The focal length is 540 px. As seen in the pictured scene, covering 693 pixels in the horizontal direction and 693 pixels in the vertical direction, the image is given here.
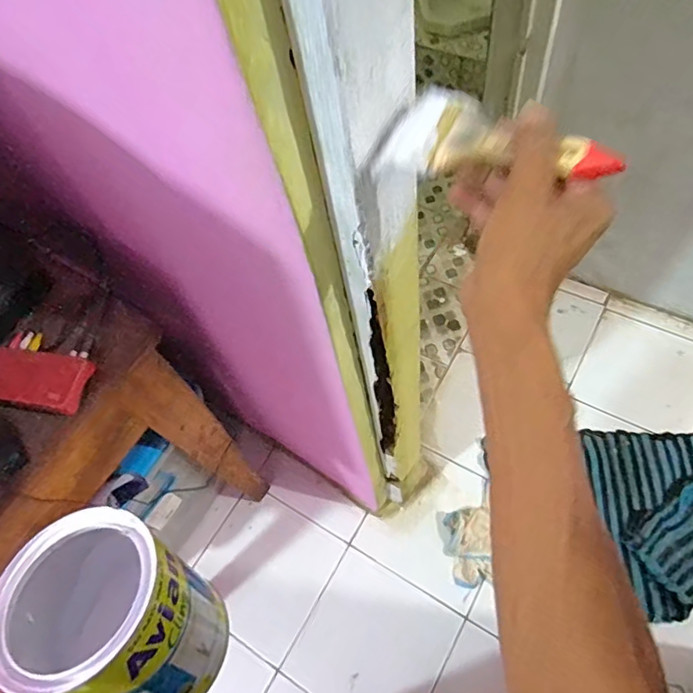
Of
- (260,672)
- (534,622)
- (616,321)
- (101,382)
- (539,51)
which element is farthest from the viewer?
(616,321)

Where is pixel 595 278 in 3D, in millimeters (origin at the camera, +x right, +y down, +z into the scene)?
(712, -196, 1531)

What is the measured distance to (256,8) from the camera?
0.297 m

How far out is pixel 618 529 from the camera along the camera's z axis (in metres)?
1.206

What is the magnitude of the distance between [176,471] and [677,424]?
1.173 m

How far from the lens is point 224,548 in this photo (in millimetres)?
1311

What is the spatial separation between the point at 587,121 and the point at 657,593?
1.023 m

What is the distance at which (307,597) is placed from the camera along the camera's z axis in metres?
1.230

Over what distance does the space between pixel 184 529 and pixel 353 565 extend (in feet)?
1.416

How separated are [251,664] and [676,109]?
4.841 feet

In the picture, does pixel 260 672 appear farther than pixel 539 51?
Yes

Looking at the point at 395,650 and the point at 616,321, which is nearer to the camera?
the point at 395,650

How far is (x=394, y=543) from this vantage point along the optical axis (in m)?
1.257

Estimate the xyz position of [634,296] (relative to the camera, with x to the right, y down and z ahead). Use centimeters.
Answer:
(79.4, -13.7, 147.7)

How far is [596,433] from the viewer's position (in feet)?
4.264

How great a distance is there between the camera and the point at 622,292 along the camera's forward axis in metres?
1.495

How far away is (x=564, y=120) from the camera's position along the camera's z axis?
1.195 meters

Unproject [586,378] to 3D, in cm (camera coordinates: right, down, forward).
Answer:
(64.2, 8.7, 143.5)

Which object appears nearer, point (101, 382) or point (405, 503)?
point (101, 382)

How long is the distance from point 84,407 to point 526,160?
1.982 feet

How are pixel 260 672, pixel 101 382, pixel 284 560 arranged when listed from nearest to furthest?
pixel 101 382 < pixel 260 672 < pixel 284 560

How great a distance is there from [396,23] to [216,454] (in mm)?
835

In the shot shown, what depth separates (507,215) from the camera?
30.2 cm
